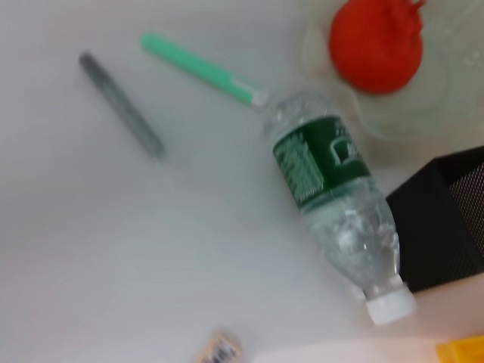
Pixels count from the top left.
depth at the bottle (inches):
12.4
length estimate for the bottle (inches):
8.2
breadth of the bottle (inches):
2.1
